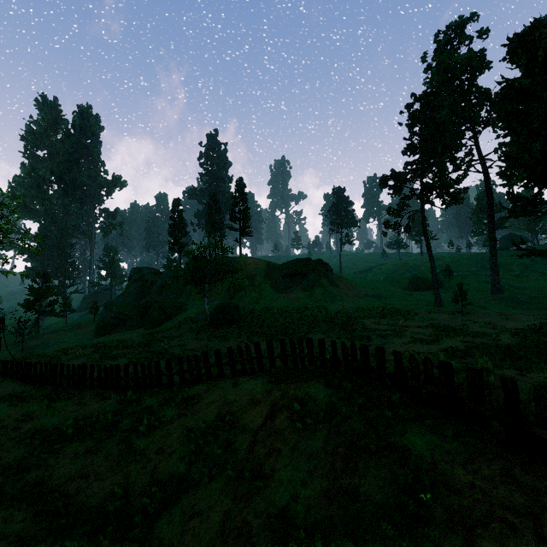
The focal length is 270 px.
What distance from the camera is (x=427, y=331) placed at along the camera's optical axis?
24.3m

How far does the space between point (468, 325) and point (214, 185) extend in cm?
6734

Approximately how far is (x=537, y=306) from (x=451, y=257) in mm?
37993

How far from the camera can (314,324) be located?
98.0ft

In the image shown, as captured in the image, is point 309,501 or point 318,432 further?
point 318,432

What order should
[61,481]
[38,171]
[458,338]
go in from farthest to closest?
1. [38,171]
2. [458,338]
3. [61,481]

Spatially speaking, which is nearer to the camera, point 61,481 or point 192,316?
point 61,481

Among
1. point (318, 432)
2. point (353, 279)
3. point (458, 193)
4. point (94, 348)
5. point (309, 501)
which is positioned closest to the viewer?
point (309, 501)

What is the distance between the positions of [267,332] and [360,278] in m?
45.3

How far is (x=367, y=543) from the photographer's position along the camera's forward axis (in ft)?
13.9

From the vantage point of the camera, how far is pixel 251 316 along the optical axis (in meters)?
35.4

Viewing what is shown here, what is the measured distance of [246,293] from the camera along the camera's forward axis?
145 ft

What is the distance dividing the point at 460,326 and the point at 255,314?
73.6 ft

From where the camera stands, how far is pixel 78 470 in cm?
911

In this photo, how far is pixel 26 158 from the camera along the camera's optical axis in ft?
253

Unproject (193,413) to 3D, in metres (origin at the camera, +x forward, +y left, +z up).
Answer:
(9.58, 2.80, -4.89)

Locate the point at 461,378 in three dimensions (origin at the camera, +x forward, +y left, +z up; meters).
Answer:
(7.48, -5.13, -2.86)

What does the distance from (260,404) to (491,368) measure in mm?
6803

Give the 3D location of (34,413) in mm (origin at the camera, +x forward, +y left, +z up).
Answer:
(12320, 10761, -6295)

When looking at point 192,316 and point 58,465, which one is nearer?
point 58,465

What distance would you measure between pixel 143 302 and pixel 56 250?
48.7 m

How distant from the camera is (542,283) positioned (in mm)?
45594

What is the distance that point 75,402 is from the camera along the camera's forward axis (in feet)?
41.7
